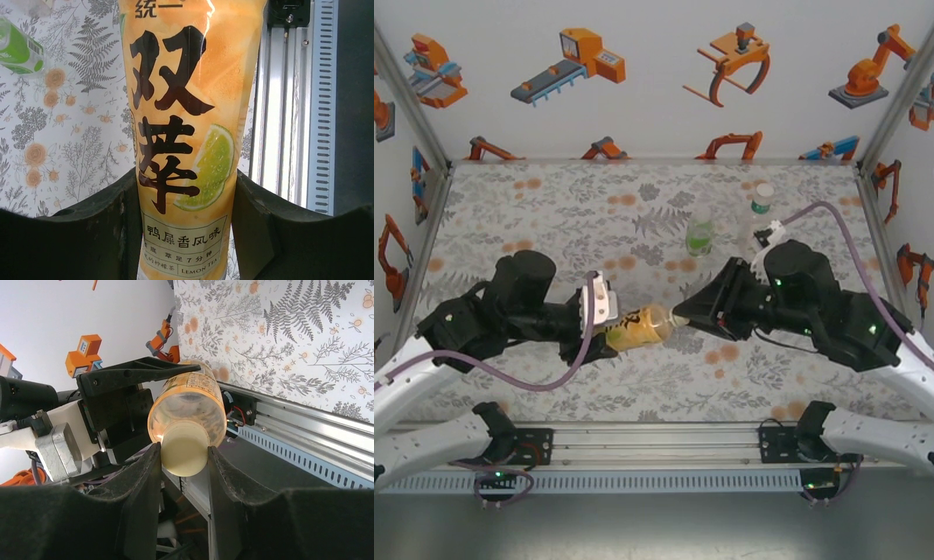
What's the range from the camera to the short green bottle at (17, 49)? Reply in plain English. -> About 35.6 centimetres.
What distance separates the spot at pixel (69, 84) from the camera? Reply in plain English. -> Its depth is about 42.6 centimetres.
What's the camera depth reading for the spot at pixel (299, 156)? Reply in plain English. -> It's about 37.2 centimetres away.
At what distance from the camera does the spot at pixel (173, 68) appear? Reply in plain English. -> 7.9 centimetres, roughly.
